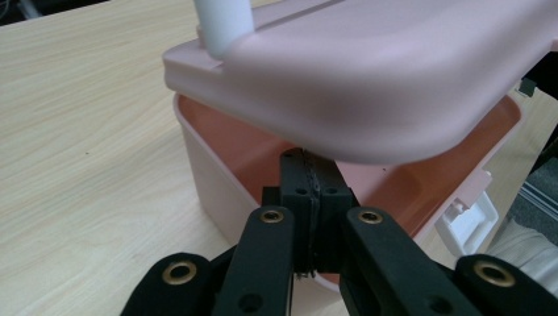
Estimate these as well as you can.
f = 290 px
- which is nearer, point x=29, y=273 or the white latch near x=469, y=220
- the white latch near x=469, y=220
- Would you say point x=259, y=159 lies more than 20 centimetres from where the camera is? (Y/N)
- Y
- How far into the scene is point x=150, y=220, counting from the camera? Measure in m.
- about 0.254 metres
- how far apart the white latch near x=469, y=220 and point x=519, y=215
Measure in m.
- about 1.190 metres
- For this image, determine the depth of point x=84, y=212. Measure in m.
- about 0.251 metres
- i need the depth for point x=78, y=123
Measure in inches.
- about 12.0 inches
